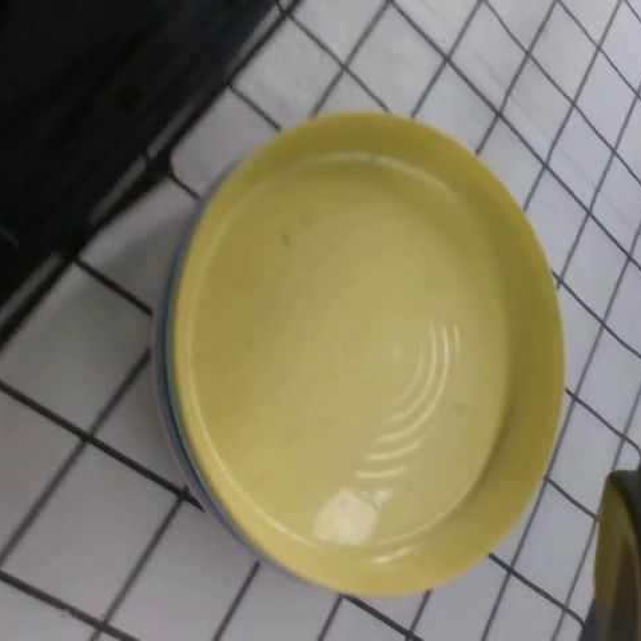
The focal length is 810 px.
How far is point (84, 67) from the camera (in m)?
0.30
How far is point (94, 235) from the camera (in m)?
0.30
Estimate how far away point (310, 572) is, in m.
0.30
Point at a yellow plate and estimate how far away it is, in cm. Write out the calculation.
Position in the image: (362, 354)
Endpoints: (361, 112), (361, 594)
Size in pixels = 594 - 112 = 482 px
Real size ≈ 18.9 cm
Depth = focal length * real size / size in pixels = 810 * 18.9 / 482 = 31.8 cm
